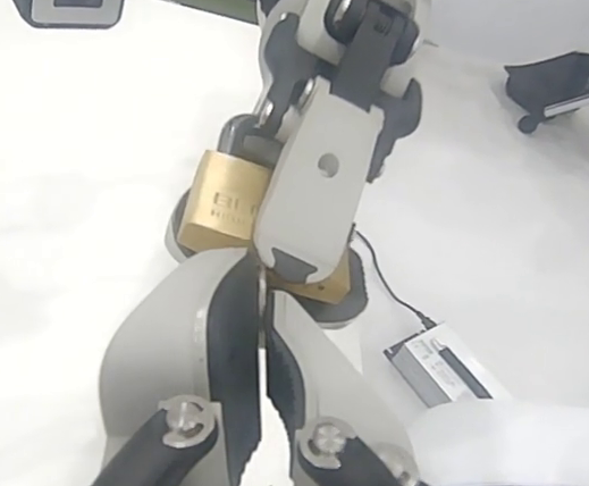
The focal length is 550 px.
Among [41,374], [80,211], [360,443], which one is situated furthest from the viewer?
[80,211]

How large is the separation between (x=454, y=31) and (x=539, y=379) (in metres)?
1.12

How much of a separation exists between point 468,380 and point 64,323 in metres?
0.90

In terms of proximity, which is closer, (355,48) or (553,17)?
(355,48)

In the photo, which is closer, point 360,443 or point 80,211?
point 360,443

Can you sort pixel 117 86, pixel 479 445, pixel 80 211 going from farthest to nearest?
pixel 479 445 → pixel 117 86 → pixel 80 211

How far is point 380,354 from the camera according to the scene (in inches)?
45.33

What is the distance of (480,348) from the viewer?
1245 millimetres

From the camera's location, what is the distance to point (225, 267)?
11.9 centimetres

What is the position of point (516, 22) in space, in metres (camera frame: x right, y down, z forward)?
(0.129, -0.128, 0.329)

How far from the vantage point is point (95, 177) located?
41.5 centimetres

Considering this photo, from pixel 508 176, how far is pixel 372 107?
1.80m

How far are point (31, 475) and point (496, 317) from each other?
1.25 meters

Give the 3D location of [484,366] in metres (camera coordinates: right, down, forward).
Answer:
(0.389, 0.251, 1.101)

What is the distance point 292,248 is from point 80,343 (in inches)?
9.33

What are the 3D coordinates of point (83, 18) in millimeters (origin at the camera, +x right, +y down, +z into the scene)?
(-71, -76, 187)

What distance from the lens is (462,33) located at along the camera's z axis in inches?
12.69

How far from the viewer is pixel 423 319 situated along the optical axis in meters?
1.19

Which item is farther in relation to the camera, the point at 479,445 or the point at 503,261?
the point at 503,261

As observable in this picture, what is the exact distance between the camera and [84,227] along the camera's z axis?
37.9 centimetres

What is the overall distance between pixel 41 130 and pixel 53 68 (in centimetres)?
8.9

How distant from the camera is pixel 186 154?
461 mm

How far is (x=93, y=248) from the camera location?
0.37 m
